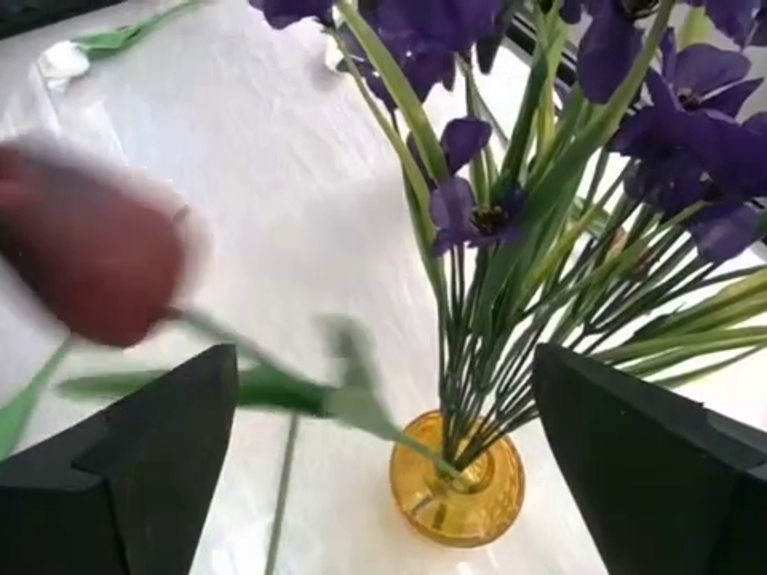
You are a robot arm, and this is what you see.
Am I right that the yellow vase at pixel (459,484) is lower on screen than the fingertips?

Yes.

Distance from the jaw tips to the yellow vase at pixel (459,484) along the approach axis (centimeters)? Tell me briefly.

Around 12.2 cm forward.

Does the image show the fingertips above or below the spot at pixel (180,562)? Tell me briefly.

In the image, the fingertips are above the spot at pixel (180,562).

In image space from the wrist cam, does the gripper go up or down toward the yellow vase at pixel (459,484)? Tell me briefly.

Should be down.

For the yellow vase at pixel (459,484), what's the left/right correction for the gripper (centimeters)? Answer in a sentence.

It comes to 4.7 cm right.

